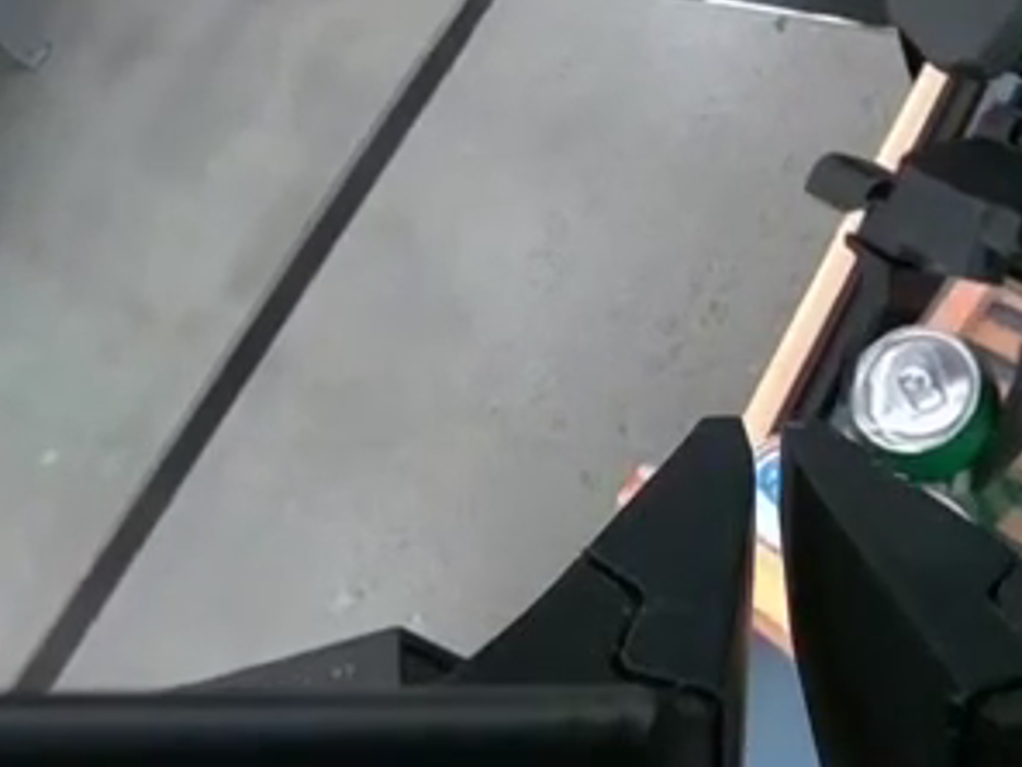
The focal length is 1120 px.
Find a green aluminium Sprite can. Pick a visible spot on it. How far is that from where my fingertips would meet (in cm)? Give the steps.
Where the fingertips would meet: pixel (759, 471), depth: about 11.0 cm
Green aluminium Sprite can: pixel (927, 399), depth: about 47.0 cm
Ahead = object depth - fingertip depth = 47.0 - 11.0 = 36.0 cm
Right of the fingertips: about 10.4 cm
Down from the fingertips: about 3.3 cm
Distance = sqrt(ahead^2 + right^2 + down^2) = sqrt(36.0^2 + 10.4^2 + 3.3^2) = 37.6 cm
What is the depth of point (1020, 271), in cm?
42.7
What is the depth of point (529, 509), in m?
1.66
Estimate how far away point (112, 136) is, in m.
2.58
